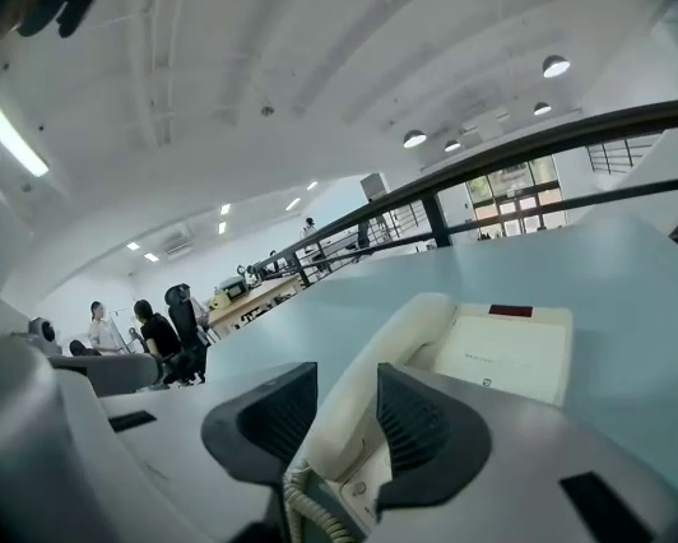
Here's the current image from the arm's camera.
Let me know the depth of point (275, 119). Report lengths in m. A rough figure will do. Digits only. 3.28
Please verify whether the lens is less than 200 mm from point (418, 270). no
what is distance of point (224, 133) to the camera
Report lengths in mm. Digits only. 2825
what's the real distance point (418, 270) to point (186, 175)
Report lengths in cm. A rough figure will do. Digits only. 380
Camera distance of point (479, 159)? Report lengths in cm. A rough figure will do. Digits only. 49
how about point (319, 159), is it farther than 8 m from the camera no
